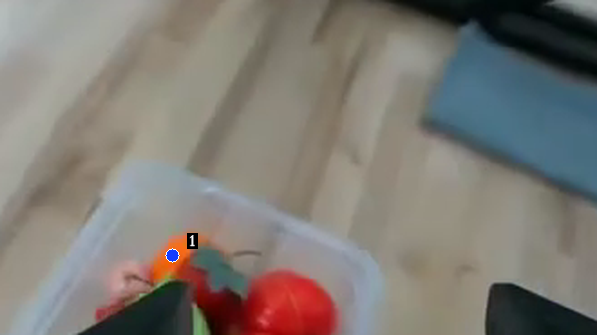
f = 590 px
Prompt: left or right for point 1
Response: left

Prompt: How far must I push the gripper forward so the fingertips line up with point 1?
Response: 233 millimeters

